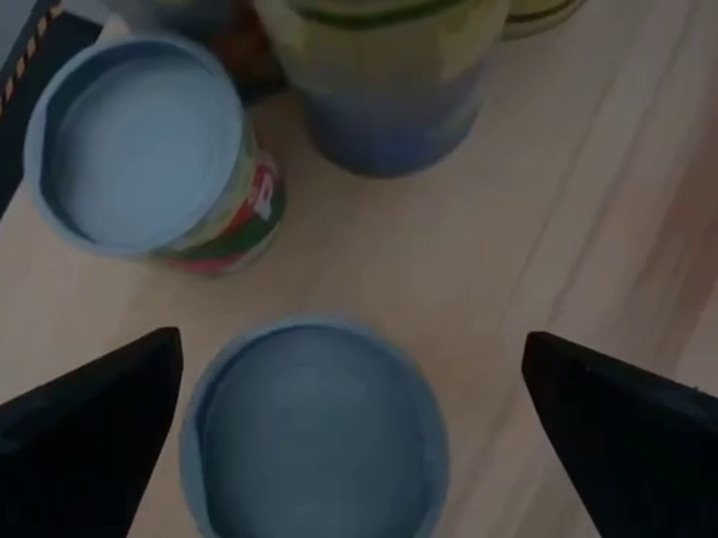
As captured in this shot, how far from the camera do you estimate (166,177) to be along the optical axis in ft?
0.420

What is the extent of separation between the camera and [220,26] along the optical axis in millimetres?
137

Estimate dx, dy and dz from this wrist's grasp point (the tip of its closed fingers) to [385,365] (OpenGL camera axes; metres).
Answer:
(0.005, -0.002, -0.002)

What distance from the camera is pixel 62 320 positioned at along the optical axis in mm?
177

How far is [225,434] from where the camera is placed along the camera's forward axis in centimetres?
11.1

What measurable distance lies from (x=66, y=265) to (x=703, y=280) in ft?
0.838

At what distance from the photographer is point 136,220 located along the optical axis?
0.127m

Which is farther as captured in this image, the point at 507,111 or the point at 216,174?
the point at 507,111

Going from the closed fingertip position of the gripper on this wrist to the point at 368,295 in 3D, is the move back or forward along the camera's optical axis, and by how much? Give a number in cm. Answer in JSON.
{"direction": "forward", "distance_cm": 6.1}

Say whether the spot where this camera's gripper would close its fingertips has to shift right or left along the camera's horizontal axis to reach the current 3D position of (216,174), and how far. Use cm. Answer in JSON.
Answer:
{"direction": "left", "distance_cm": 3.9}

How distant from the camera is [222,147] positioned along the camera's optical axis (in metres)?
0.127

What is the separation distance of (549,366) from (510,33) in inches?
5.10

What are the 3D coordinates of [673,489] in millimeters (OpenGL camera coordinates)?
(46, -32, -73)

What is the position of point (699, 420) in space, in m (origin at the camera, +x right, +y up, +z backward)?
(0.047, -0.021, -0.070)

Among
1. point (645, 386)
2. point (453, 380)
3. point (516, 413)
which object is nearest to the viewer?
point (645, 386)

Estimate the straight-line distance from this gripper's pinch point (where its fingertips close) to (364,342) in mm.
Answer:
4

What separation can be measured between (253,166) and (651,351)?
0.573 feet

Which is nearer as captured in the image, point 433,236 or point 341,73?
point 341,73

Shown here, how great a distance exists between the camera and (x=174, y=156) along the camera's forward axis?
0.129m

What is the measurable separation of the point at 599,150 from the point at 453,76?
0.410 ft

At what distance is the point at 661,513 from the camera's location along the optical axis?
7.5cm

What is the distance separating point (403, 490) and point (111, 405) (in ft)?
0.213

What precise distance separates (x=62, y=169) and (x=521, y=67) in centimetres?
15.7

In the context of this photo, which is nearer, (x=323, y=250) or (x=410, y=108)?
(x=410, y=108)

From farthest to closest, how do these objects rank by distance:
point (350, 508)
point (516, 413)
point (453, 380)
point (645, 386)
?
point (516, 413), point (453, 380), point (350, 508), point (645, 386)

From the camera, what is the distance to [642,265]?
210mm

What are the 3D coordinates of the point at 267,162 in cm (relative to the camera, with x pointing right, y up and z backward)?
(-3.0, 3.4, -15.4)
